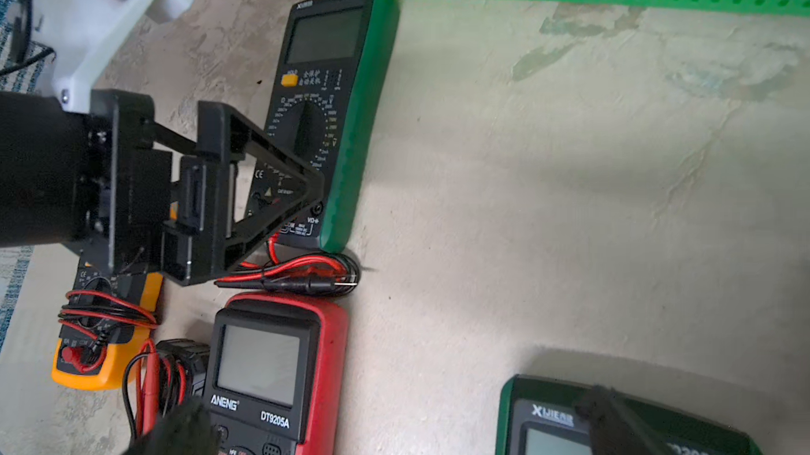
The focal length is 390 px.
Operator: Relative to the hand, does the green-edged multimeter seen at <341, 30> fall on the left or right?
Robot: Horizontally, the green-edged multimeter seen at <341, 30> is offset from the gripper to the left.
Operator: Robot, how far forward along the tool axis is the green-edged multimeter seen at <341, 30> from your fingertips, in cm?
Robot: Moving straight along its axis, the tool tip reaches the level of the green-edged multimeter seen at <341, 30> after 22.6 centimeters.
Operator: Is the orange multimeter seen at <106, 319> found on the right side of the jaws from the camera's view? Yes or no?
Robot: No.
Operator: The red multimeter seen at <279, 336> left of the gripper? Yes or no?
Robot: Yes.
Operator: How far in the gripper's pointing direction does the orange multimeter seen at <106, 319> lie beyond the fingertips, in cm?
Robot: Measured along the approach axis, the fingertips are short of the orange multimeter seen at <106, 319> by 16.7 centimeters.
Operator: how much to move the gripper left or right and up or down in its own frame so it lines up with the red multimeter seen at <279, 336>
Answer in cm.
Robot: The sideways and vertical offset from the gripper's axis to the red multimeter seen at <279, 336> is 7.0 centimeters left and 7.8 centimeters down.
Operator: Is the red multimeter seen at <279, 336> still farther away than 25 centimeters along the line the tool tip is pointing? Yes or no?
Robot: No.
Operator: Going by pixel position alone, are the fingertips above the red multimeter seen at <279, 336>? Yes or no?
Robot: No.
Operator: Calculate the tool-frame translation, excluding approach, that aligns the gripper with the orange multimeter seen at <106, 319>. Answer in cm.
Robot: To center the orange multimeter seen at <106, 319> on the tool axis, the gripper moves 22.8 centimeters left and 12.4 centimeters down.
